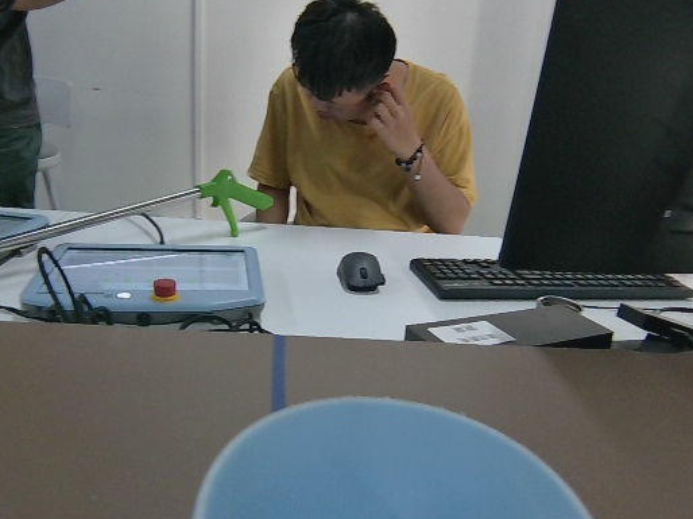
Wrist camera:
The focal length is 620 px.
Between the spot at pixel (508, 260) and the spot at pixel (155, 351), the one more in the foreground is the spot at pixel (155, 351).
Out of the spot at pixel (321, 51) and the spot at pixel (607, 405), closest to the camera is the spot at pixel (607, 405).
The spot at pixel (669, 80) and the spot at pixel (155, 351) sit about 53.2 centimeters from each other.
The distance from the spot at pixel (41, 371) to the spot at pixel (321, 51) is 73.4 centimeters.
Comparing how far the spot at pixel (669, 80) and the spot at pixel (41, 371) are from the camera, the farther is the spot at pixel (669, 80).
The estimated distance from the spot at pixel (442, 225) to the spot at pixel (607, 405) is 77.2 centimeters.
